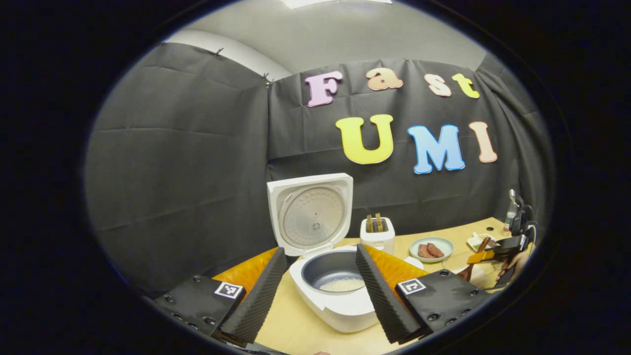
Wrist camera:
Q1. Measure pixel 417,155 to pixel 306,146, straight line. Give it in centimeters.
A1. Approximately 70.5cm.

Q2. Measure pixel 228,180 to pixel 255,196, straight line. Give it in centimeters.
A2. Approximately 24.2cm.

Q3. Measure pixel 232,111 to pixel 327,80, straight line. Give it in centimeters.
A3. Approximately 74.2cm.

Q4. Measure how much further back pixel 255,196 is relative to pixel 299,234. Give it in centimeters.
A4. Pixel 255,196 sits 55.0cm further back.

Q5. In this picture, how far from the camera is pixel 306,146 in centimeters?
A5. Depth: 102.4cm.

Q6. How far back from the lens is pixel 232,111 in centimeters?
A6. It's 85.2cm away.

